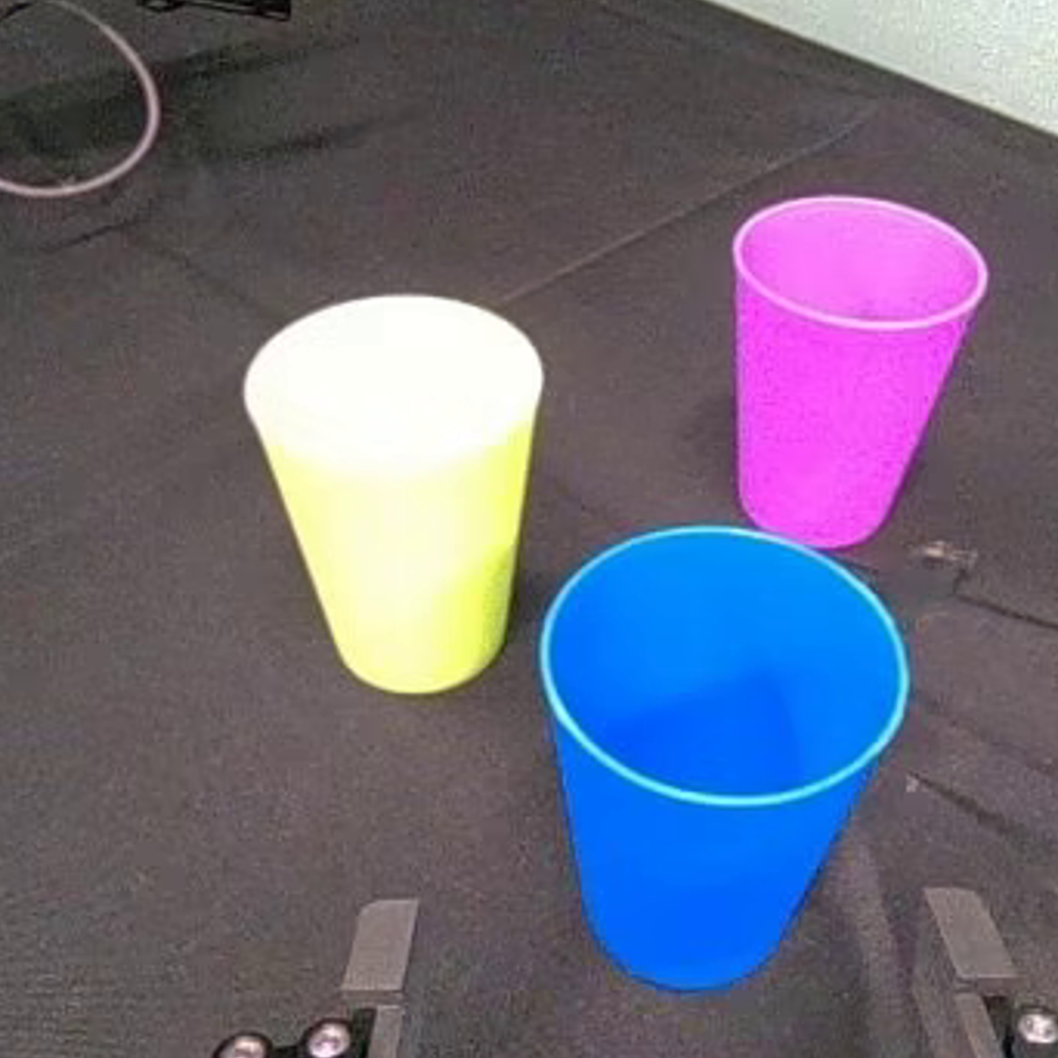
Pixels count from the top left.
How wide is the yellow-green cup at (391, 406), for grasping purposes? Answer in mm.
Best guess: 55 mm.

